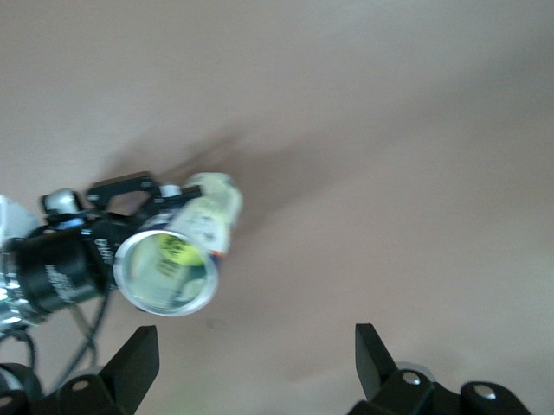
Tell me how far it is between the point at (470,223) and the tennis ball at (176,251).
About 15.5 inches
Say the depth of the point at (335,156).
About 17.1 inches
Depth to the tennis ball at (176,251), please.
About 12.4 inches
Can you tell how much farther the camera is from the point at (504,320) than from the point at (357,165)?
About 3.4 inches
